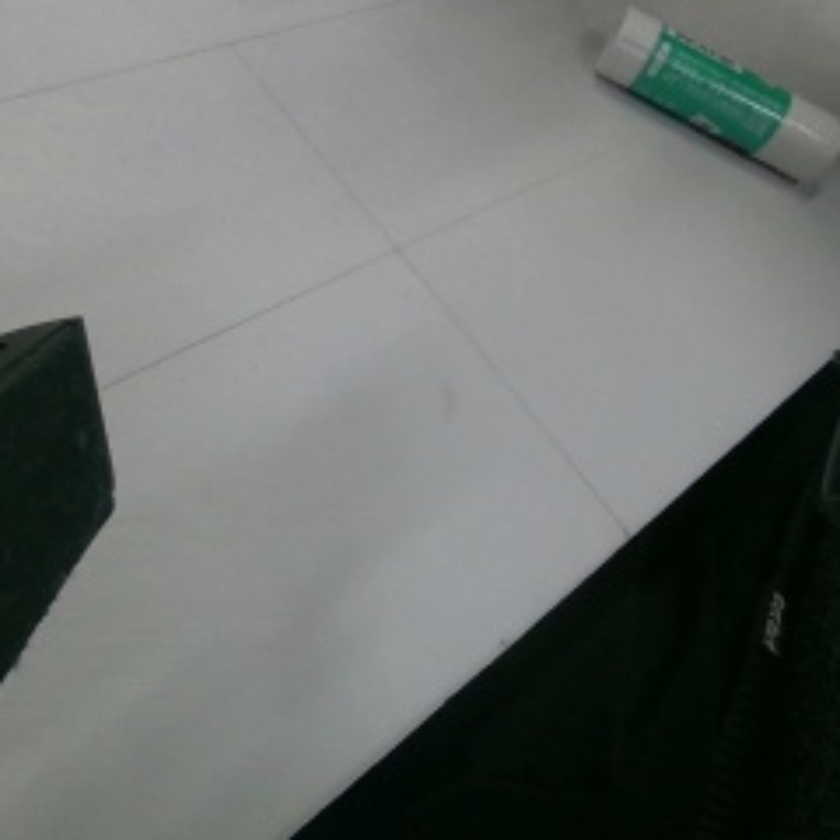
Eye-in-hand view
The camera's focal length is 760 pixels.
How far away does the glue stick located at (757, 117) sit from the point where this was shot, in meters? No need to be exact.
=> It's roughly 0.28m from the lens.
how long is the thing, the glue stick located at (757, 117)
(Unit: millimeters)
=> About 96mm.
